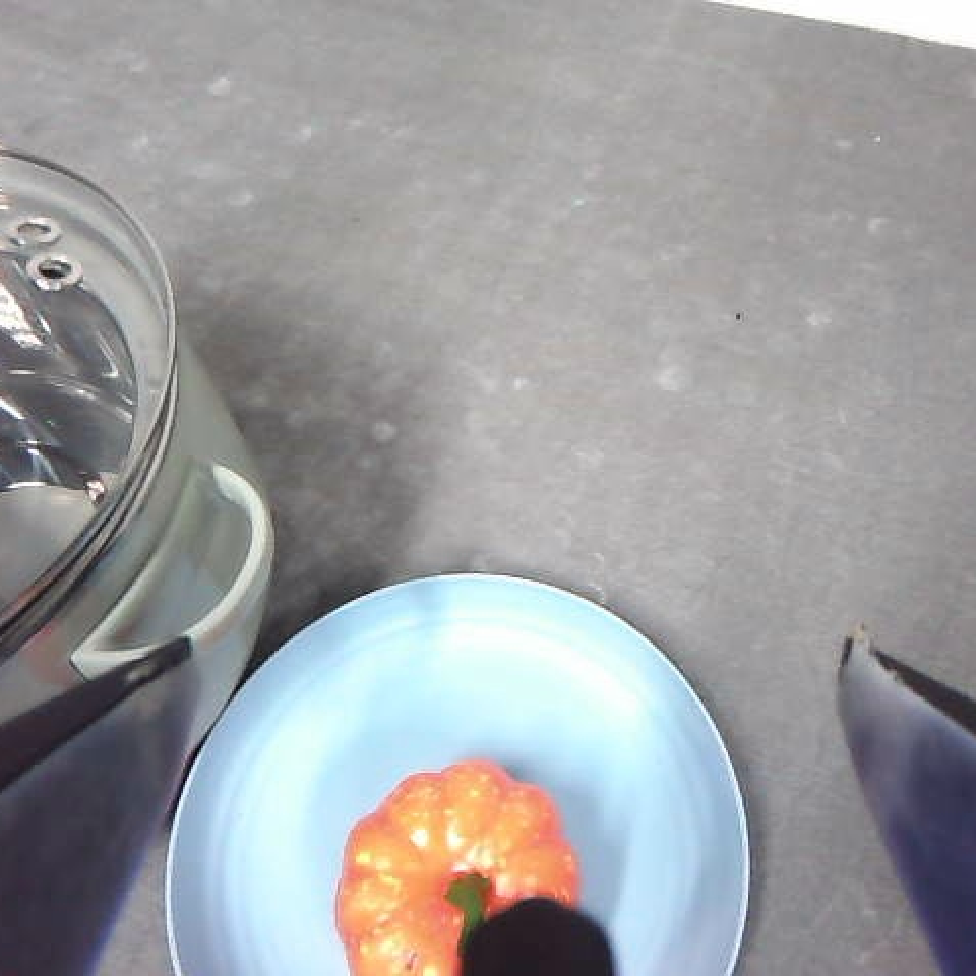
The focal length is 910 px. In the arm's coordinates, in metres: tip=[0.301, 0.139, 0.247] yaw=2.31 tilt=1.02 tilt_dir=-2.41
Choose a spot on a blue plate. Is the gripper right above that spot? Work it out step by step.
Blue plate: pixel (436, 672)
Going straight down, the gripper lands at: (509, 927)
Offset right in the picture ≈ -0.030 m
Offset up in the picture ≈ 0.103 m
Picture right, in the arm's axes = (cos(yaw), sin(yaw)) = (cos(2.31), sin(2.31)) = (-0.674, 0.739)
Picture up, in the arm's axes = (-sin(yaw), cos(yaw)) = (-0.739, -0.674)
Move = offset right × picture right + offset up × picture up = -0.030 × (-0.674, 0.739) + 0.103 × (-0.739, -0.674) = (-0.056, -0.092) m
Target = tip + move = (0.301, 0.139) + (-0.056, -0.092) = (0.245, 0.047) m
Distance to move = √((-0.056)² + (-0.092)²) = 0.108 m
Lined up (within 0.02 m)? 0.108 ≥ 0.02, so no
